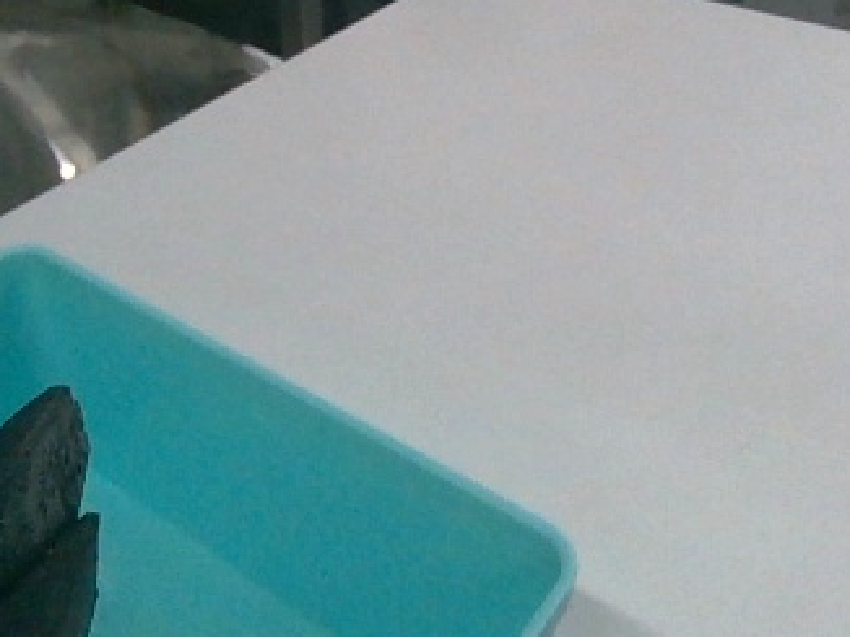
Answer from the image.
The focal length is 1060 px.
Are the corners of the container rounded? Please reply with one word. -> Yes
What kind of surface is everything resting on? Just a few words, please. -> A plain, pale grey-white tabletop
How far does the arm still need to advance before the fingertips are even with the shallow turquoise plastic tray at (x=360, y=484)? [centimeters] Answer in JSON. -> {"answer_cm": 14.1}
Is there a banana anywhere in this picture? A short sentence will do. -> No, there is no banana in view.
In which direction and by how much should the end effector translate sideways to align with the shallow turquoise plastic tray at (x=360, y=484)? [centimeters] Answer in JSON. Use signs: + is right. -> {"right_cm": -3.0}
